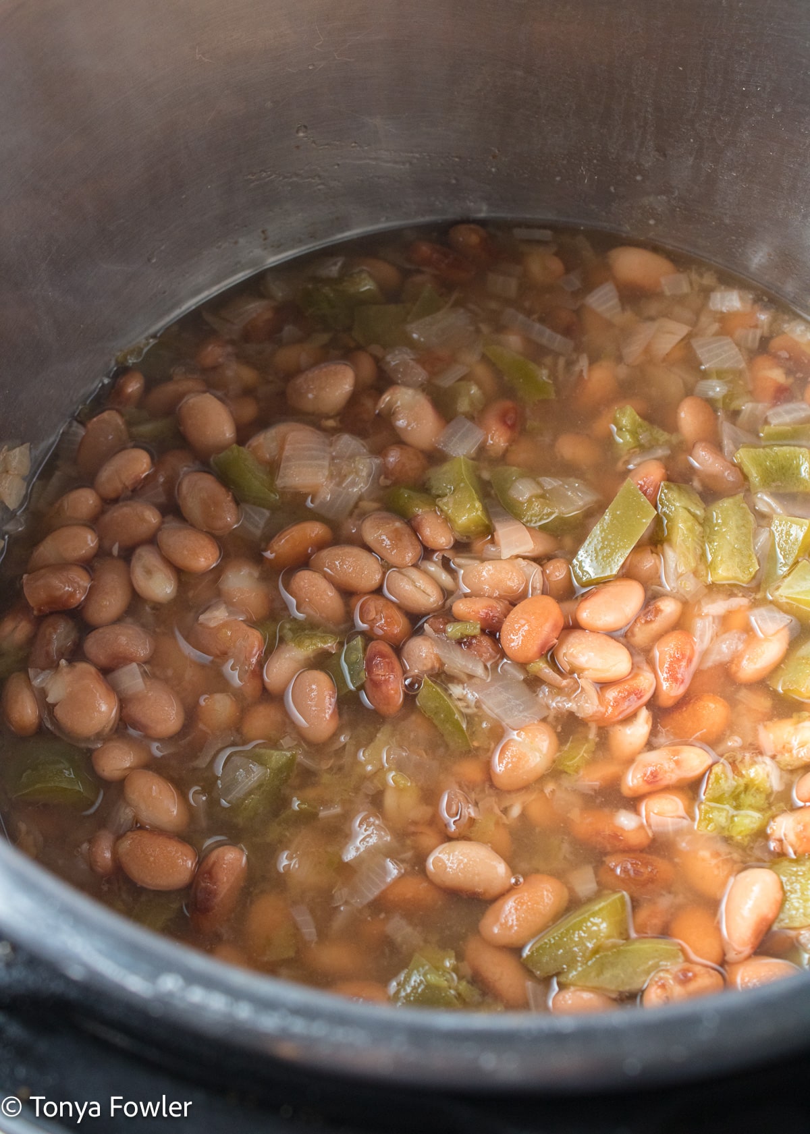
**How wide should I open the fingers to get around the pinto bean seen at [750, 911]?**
About 0.008 m

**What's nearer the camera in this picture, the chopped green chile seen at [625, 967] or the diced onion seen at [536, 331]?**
The chopped green chile

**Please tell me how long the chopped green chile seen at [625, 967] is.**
About 0.018 m

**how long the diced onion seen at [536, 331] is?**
About 0.016 m

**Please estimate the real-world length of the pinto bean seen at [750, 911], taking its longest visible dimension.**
About 0.015 m

